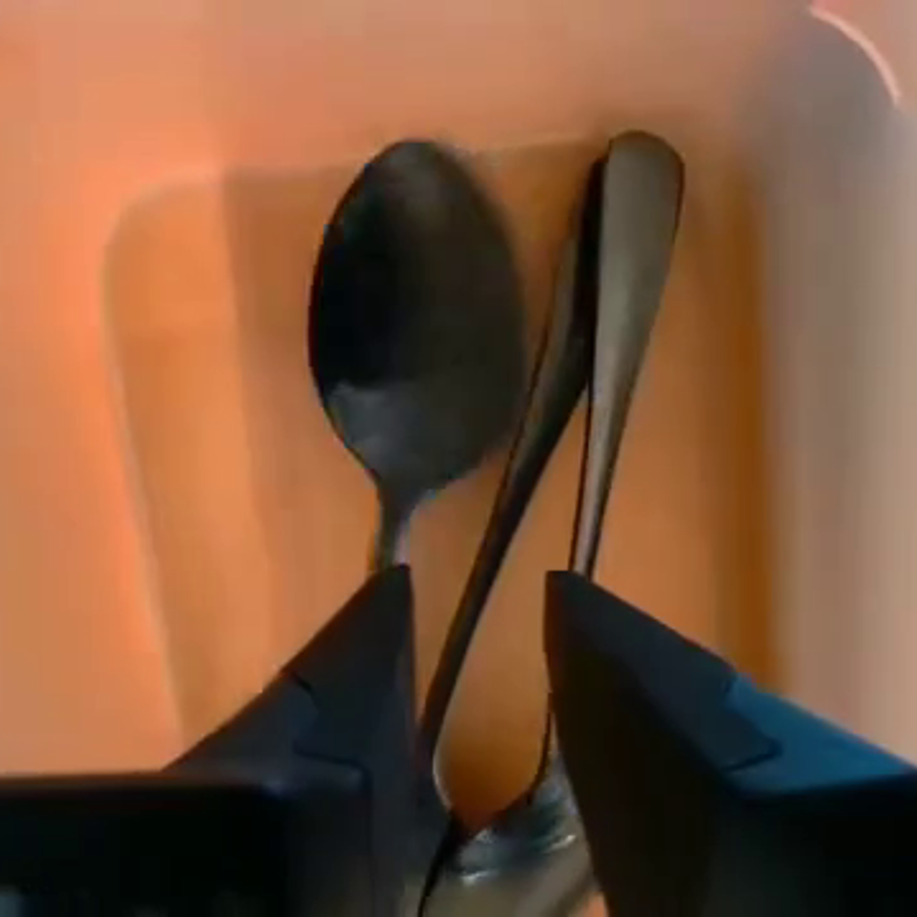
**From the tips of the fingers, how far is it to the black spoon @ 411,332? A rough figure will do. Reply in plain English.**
The black spoon @ 411,332 is located 5 cm from the end effector's fingertips.

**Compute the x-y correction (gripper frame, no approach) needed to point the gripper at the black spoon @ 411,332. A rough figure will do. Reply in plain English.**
In the tool frame, pointing the fingers straight at the black spoon @ 411,332 calls for a shift of 1 cm left and 3 cm up.

